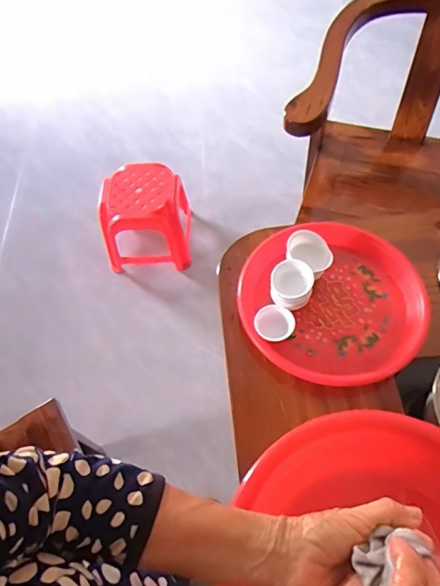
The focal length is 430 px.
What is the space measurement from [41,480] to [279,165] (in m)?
1.75

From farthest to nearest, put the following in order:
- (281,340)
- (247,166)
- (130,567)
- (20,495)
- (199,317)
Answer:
(247,166)
(199,317)
(281,340)
(130,567)
(20,495)

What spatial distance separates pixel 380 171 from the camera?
49.58 inches

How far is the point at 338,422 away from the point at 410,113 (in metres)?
1.08

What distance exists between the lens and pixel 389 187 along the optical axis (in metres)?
1.26

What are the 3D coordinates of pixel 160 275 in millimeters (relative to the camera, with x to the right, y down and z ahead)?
(-219, -66, 1568)

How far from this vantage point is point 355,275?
0.66 metres

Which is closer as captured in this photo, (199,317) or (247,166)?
(199,317)

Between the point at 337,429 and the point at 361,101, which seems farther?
the point at 361,101

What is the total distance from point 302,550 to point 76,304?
152.0 cm

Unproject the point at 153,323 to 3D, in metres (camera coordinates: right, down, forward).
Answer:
(-0.219, 0.099, 1.388)

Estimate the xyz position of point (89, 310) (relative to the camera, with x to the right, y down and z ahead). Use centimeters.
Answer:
(-50.9, 6.9, 165.2)

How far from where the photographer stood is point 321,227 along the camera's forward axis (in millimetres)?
680

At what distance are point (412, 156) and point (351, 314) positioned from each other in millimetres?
851

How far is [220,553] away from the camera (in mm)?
316

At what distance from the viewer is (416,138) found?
1.25 m

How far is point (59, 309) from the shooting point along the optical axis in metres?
1.70

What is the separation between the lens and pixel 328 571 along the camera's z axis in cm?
31.5

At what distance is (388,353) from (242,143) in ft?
4.99

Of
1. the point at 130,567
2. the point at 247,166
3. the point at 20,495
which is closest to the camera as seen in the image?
the point at 20,495

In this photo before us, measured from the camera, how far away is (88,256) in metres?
1.62

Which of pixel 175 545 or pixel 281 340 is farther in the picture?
pixel 281 340

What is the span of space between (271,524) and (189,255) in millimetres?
1290
